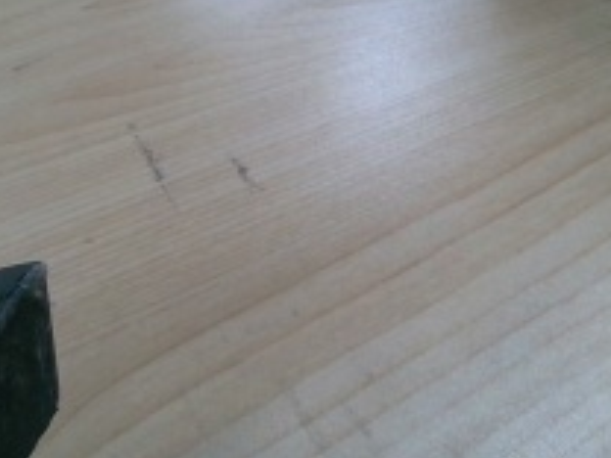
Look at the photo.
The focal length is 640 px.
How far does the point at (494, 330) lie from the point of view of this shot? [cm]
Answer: 13.8 cm
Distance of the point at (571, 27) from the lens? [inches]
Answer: 8.4 in
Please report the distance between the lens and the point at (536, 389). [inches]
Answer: 5.0 in
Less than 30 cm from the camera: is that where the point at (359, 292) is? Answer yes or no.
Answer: yes
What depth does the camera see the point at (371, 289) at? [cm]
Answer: 14.7 cm
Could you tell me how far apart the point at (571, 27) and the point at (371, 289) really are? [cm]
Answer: 12.6 cm
